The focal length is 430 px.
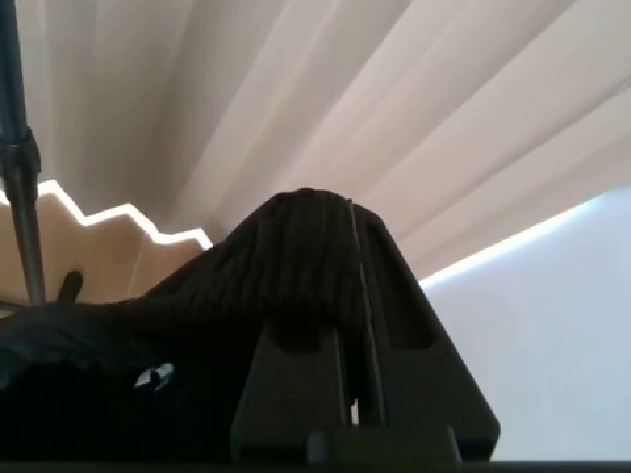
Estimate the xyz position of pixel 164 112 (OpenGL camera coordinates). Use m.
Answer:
(-0.285, 0.236, -0.799)

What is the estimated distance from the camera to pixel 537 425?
89.5cm

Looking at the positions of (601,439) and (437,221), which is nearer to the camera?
(601,439)

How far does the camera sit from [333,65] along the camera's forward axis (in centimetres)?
67.6

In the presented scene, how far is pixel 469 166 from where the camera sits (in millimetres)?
881

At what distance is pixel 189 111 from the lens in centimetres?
78.4

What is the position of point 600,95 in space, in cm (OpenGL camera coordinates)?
(47.9, 23.8, -71.7)

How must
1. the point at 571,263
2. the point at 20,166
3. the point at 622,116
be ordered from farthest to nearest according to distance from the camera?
1. the point at 571,263
2. the point at 622,116
3. the point at 20,166

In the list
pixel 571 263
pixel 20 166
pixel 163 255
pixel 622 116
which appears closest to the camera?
pixel 20 166

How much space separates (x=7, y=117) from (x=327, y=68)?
1.627ft

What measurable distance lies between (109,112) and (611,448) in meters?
1.109

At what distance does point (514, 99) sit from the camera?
0.727 meters

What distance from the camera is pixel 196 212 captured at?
109.2 cm

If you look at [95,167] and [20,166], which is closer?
[20,166]

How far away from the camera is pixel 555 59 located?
65.7 centimetres

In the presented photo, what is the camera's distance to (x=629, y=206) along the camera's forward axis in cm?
88.1

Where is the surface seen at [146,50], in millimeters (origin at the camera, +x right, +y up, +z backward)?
(-273, 301, -677)

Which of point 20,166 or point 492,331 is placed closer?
point 20,166

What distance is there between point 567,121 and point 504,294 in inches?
18.39

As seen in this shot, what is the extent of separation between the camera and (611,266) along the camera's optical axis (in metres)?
0.869

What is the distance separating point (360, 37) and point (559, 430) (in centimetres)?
83.5

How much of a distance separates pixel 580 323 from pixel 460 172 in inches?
15.72

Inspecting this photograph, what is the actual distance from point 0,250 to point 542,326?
1.279 meters
